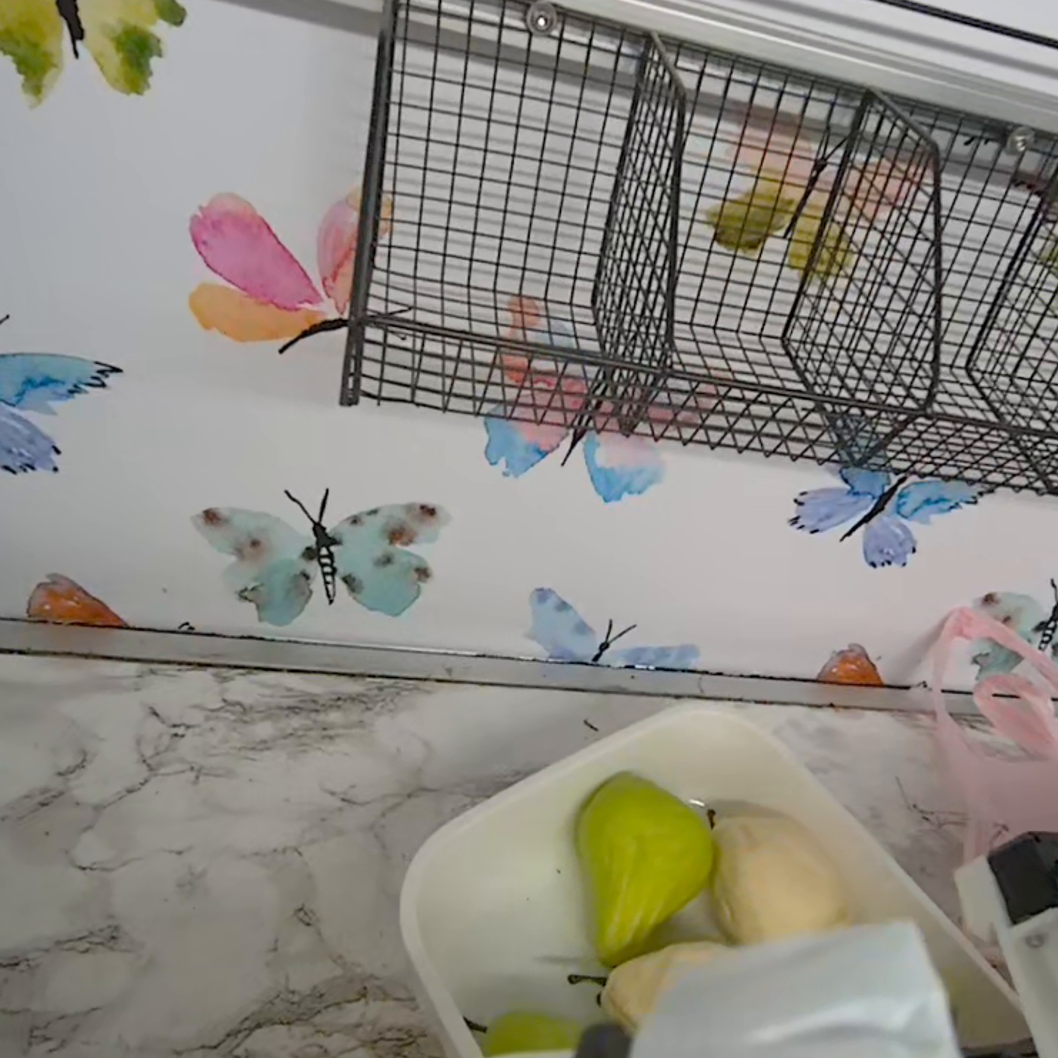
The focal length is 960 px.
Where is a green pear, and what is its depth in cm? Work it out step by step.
Pixel: (641, 830)
Opposite edges: (580, 813), (676, 912)
Size in the image = √((676 − 580)² + (912 − 813)²) = 138 px
True size ≈ 6.8 cm
Distance from the camera = focal length × true size / size in the image = 960 × 6.8 / 138 = 47.3 cm
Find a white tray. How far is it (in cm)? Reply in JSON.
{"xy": [489, 895], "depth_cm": 51.8}
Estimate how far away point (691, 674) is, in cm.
70.4
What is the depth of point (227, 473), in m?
0.560
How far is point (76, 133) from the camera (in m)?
0.435
